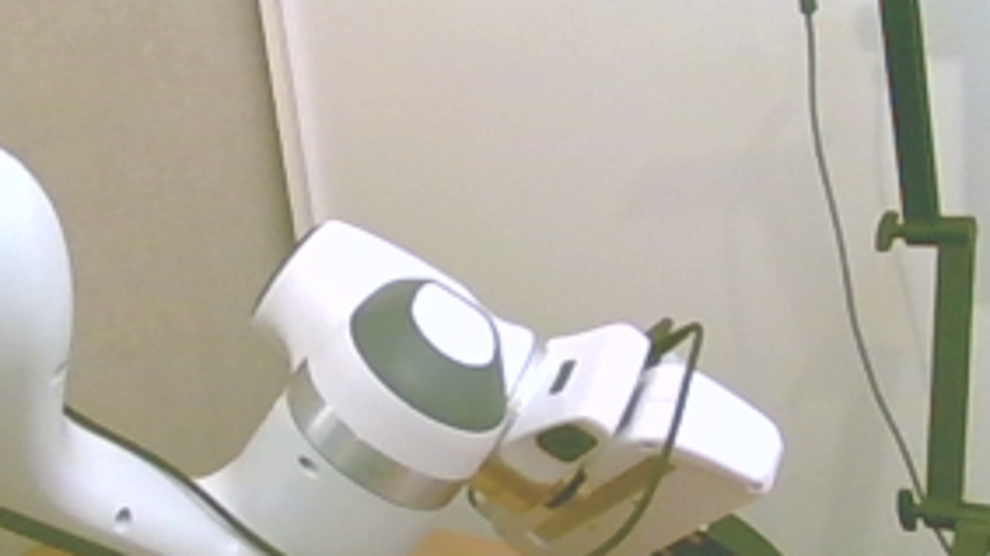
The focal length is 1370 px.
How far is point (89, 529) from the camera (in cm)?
58.0
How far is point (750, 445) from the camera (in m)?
0.65
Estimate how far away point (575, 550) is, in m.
0.78
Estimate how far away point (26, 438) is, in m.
0.53
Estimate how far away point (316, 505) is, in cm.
60.9
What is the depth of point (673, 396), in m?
0.66
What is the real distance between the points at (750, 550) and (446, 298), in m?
0.23
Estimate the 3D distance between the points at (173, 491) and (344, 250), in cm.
14.6
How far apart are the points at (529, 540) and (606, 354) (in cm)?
16.5
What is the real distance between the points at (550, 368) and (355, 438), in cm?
14.1
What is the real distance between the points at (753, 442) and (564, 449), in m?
0.09
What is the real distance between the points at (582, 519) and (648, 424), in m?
0.12
